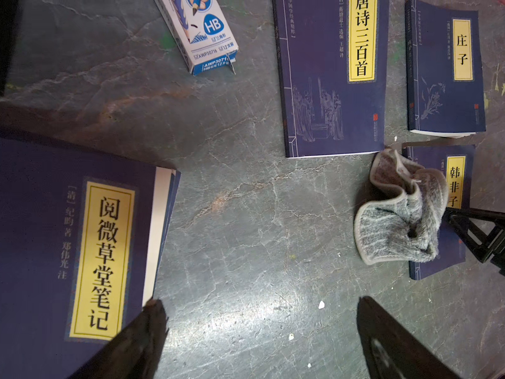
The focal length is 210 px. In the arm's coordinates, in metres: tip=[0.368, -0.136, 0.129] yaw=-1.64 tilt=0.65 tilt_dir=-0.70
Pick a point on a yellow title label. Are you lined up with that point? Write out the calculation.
Yellow title label: at (97, 321)
Where the gripper would land if it went straight down: (211, 250)
Error right in the image ≈ -0.079 m
Error up in the image ≈ -0.028 m
Image right, in the arm's axes = (cos(yaw), sin(yaw)) = (cos(-1.64), sin(-1.64)) = (-0.069, -0.998)
Image up, in the arm's axes = (-sin(yaw), cos(yaw)) = (0.998, -0.069)
Move = error right · image right + error up · image up = -0.079 · (-0.069, -0.998) + (-0.028) · (0.998, -0.069) = (-0.022, 0.081) m
New position = tip + move = (0.368, -0.136) + (-0.022, 0.081) = (0.346, -0.055) m
Length of the move = √((-0.022)² + 0.081²) = 0.084 m
Lined up (within 0.02 m)? 0.084 ≥ 0.02, so no
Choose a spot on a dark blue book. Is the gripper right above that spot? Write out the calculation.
Dark blue book: at (452, 159)
Where the gripper would land if it went straight down: (211, 250)
Error right in the image ≈ 0.386 m
Error up in the image ≈ 0.102 m
Image right, in the arm's axes = (cos(yaw), sin(yaw)) = (cos(-1.64), sin(-1.64)) = (-0.069, -0.998)
Image up, in the arm's axes = (-sin(yaw), cos(yaw)) = (0.998, -0.069)
Move = error right · image right + error up · image up = 0.386 · (-0.069, -0.998) + 0.102 · (0.998, -0.069) = (0.075, -0.392) m
New position = tip + move = (0.368, -0.136) + (0.075, -0.392) = (0.443, -0.528) m
Length of the move = √(0.075² + (-0.392)²) = 0.399 m
Lined up (within 0.02 m)? 0.399 ≥ 0.02, so no
